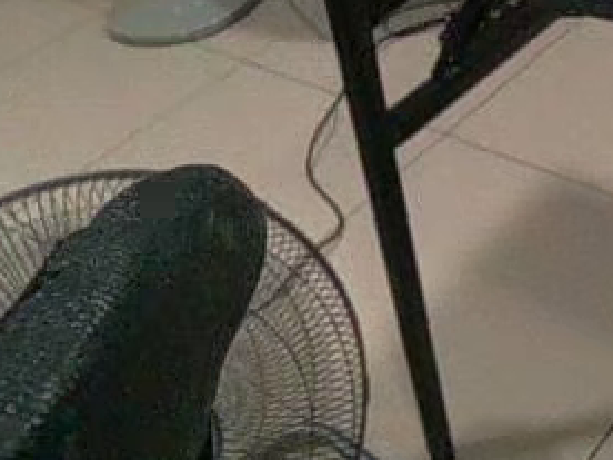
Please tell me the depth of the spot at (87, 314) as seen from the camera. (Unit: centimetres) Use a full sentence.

The spot at (87, 314) sits 7 cm from the camera.

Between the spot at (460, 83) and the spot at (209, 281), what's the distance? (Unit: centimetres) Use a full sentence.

Going straight from the spot at (460, 83) to the spot at (209, 281) covers 69 cm.

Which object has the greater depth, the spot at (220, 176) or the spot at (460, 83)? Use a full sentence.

Looking at the spot at (220, 176) and the spot at (460, 83), the one further back is the spot at (460, 83).

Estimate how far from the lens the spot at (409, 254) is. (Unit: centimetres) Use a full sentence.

Measured from the camera, the spot at (409, 254) is 81 cm away.

